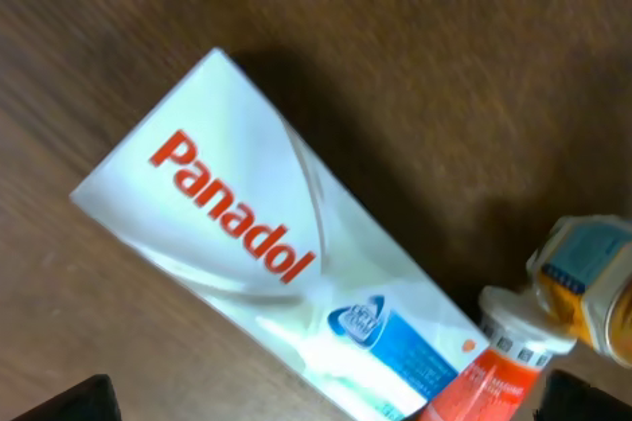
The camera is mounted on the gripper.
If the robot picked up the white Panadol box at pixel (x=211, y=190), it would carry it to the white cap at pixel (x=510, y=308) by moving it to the right in the frame.
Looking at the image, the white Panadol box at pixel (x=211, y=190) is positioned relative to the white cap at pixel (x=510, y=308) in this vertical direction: up.
